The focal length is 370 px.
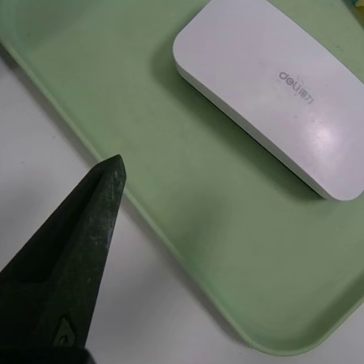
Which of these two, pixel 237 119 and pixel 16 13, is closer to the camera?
pixel 237 119

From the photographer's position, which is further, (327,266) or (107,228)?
(327,266)

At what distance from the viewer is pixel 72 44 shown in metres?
0.218

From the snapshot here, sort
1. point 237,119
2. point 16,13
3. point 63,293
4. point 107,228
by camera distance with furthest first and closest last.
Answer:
point 16,13 → point 237,119 → point 107,228 → point 63,293

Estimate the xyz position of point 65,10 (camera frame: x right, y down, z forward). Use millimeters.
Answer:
(-65, -98, 220)

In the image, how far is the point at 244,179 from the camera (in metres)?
0.212

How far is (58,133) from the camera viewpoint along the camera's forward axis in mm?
216

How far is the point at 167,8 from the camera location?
0.222 m

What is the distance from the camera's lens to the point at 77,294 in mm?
86

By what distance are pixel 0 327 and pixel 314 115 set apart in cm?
16.4

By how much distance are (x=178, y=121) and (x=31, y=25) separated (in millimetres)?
97

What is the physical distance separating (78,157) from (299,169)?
0.121 meters

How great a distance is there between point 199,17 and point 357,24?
10.7cm

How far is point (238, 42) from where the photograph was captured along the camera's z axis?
0.191 meters

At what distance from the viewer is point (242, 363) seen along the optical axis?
20.4 centimetres

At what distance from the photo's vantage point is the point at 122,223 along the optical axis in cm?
21.2

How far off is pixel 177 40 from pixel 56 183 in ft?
0.331

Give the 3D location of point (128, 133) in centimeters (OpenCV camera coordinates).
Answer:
(-2.9, -2.7, 21.4)

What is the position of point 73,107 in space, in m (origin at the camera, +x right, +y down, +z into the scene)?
(-0.059, -0.041, 0.215)

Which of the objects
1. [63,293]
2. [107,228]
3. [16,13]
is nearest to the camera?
[63,293]

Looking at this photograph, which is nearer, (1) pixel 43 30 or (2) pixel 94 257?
(2) pixel 94 257

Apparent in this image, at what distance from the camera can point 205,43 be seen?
0.632 feet

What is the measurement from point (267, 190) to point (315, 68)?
2.85 inches
